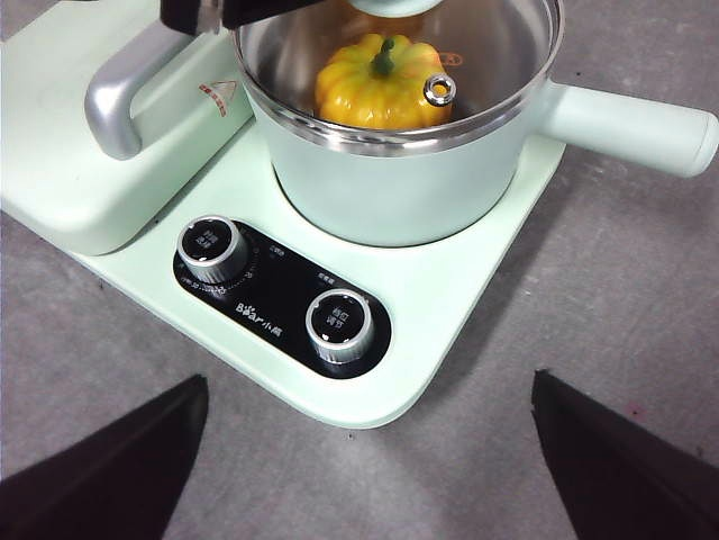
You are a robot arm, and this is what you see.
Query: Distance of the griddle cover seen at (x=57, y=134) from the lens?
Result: Maybe 296 mm.
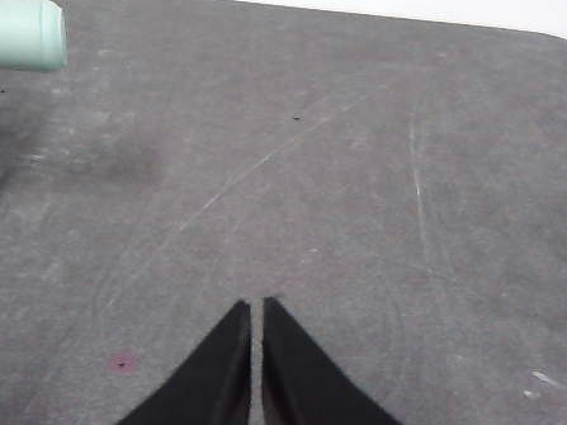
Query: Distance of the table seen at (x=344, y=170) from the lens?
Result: Maybe 406 mm.
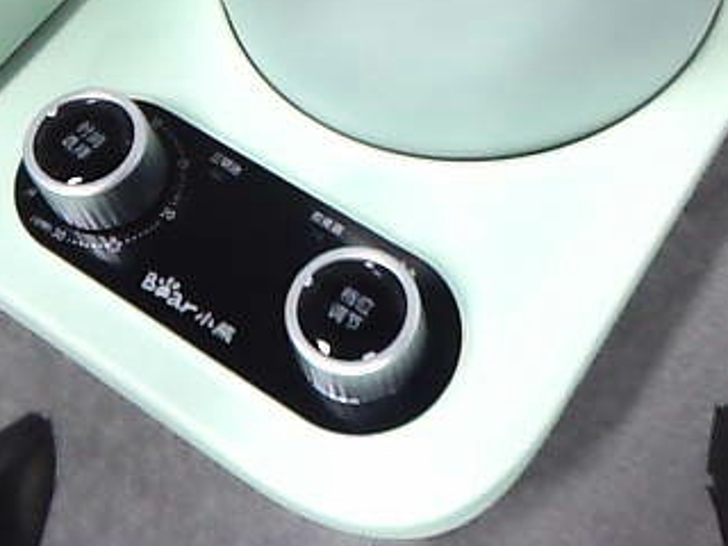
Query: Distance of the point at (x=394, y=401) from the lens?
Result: Maybe 253 mm.
